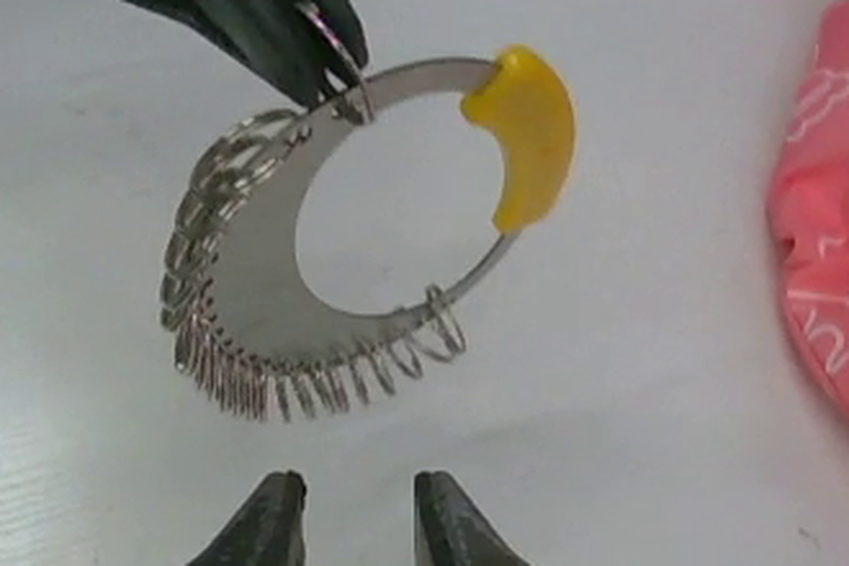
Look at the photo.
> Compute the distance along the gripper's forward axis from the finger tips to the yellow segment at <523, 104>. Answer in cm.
Close to 7.5 cm.
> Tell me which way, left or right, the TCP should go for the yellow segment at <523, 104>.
Right, no doubt.
